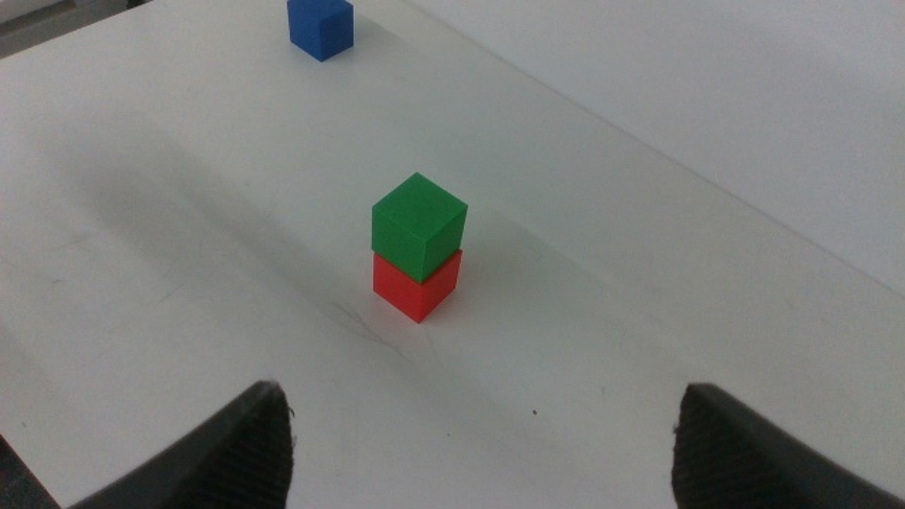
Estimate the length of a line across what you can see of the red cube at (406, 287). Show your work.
True size ≈ 6.9 cm
Edges: (374, 289), (455, 285)
Size in pixels = √((455 - 374)² + (289 - 285)²) = 81 px
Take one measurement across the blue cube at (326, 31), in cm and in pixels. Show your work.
True size ≈ 7.1 cm
Edges: (290, 31), (352, 31)
Size in pixels = 352 - 290 = 62 px
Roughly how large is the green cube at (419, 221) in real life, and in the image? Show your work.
True size ≈ 6.6 cm
Edges: (391, 262), (442, 190)
Size in pixels = √((442 - 391)² + (262 - 190)²) = 88 px
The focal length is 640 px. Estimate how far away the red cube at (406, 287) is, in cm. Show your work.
Distance = focal length · true size / size in pixels = 640 · 6.9 / 81 = 54.5 cm
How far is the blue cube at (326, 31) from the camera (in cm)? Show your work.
Distance = focal length · true size / size in pixels = 640 · 7.1 / 62 = 73.3 cm
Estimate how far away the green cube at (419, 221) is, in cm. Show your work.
Distance = focal length · true size / size in pixels = 640 · 6.6 / 88 = 48.0 cm
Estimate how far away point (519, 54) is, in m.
0.76
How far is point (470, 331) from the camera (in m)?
0.54
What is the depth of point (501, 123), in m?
0.71
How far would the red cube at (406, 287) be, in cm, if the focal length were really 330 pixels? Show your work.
Distance = focal length · true size / size in pixels = 330 · 6.9 / 81 = 28.1 cm
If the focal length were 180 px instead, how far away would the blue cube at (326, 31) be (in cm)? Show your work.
Distance = focal length · true size / size in pixels = 180 · 7.1 / 62 = 20.6 cm
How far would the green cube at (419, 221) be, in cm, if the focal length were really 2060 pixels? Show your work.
Distance = focal length · true size / size in pixels = 2060 · 6.6 / 88 = 154.5 cm
